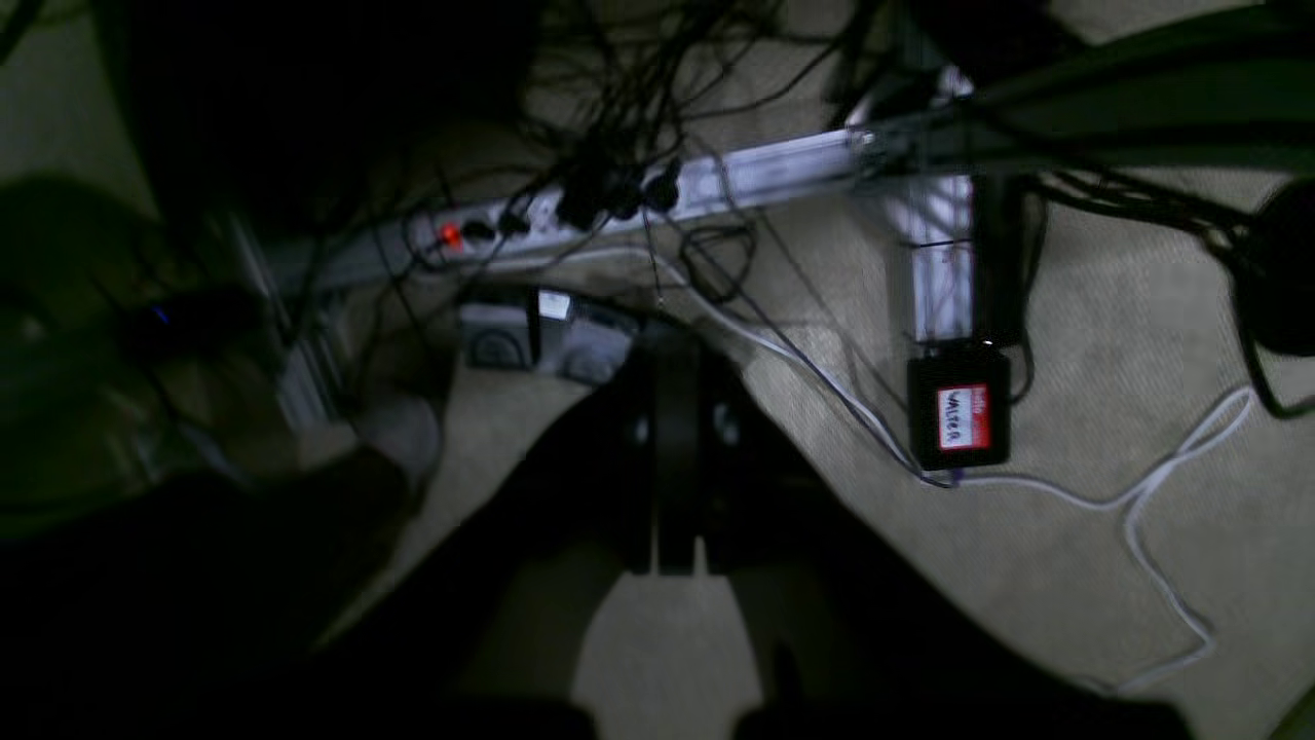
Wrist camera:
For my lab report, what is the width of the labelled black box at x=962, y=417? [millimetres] 106
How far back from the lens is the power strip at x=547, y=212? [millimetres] 588
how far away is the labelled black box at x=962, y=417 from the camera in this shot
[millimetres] 616
